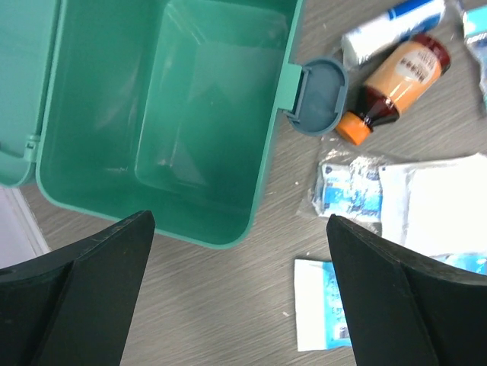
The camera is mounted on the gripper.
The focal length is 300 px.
lateral delta fingertips to the orange cap
Report lengths in centimetres. No need to be exact. Answer: 10 right
Is the fingertip distance to the brown bottle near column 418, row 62 shorter than 10 centimeters? Write 1 for yes and 0 for no. Answer: 0
How much approach distance remains between the fingertips and the orange cap? Report lengths in centimetres. No need to be exact. Number only. Answer: 12
